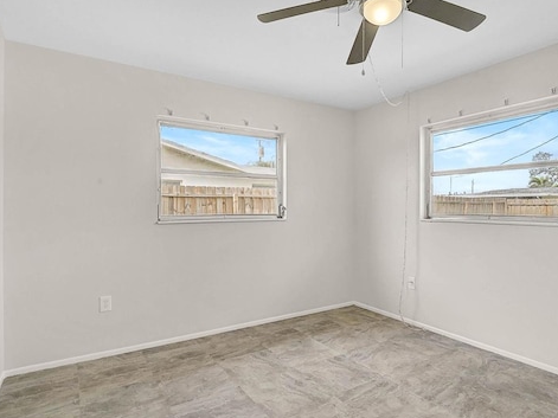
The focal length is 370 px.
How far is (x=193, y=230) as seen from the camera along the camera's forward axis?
11.6ft

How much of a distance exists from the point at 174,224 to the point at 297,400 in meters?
1.87

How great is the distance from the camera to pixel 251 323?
3.81 meters

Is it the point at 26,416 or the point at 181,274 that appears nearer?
the point at 26,416

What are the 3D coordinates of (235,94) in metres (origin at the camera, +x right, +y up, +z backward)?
(-0.43, 1.15, -3.75)

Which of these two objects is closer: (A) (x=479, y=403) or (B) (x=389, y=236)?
(A) (x=479, y=403)

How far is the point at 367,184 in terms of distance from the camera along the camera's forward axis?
4304 mm

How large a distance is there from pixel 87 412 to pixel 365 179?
11.1 ft

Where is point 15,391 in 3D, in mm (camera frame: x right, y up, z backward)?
(-1745, -1221, -2609)

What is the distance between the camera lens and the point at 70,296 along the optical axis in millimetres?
3028

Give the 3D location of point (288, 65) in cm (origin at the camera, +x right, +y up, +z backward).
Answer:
(9, 123, -317)

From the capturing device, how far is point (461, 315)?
323 centimetres

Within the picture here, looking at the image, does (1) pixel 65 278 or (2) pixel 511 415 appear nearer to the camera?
(2) pixel 511 415

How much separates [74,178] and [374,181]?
116 inches

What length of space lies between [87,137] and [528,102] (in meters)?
3.51

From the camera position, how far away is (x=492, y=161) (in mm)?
3101

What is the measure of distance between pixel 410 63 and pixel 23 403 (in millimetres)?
3687

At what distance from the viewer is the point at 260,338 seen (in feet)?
11.4

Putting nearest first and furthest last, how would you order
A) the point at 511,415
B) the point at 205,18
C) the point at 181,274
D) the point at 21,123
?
the point at 511,415, the point at 205,18, the point at 21,123, the point at 181,274

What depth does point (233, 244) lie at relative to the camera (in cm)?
373

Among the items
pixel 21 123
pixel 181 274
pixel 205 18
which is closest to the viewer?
pixel 205 18

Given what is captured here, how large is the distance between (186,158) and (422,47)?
7.45 feet

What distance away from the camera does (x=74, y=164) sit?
304 cm
